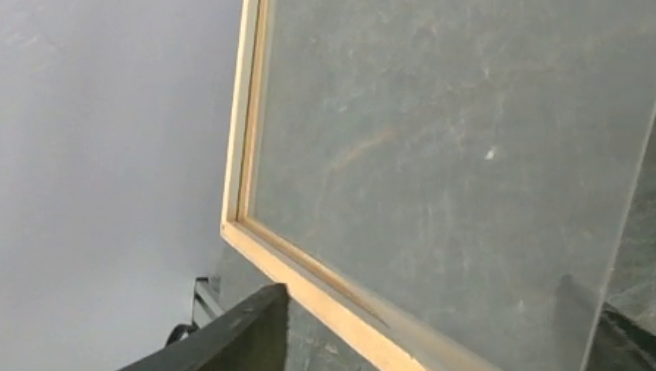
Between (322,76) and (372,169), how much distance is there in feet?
0.313

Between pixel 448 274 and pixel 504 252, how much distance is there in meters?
0.037

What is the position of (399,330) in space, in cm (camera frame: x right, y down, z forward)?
(3.1, 6.2, 26.7)

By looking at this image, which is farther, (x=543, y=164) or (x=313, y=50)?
(x=313, y=50)

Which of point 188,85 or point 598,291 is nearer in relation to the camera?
point 598,291

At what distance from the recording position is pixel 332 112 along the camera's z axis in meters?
0.375

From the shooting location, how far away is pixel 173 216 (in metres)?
0.647

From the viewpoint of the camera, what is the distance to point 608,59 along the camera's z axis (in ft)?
0.604

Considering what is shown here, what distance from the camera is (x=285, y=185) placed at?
0.439 m

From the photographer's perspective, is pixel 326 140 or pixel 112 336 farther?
pixel 112 336

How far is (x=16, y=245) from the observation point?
0.602 metres

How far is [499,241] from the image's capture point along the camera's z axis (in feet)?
0.738

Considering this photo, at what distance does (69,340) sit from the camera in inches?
24.69

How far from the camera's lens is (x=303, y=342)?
0.391m

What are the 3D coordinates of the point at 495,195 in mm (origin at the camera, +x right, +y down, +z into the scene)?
(62, 4, 230)

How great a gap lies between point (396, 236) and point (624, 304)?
13.5 centimetres

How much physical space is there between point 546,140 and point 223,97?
0.480 m
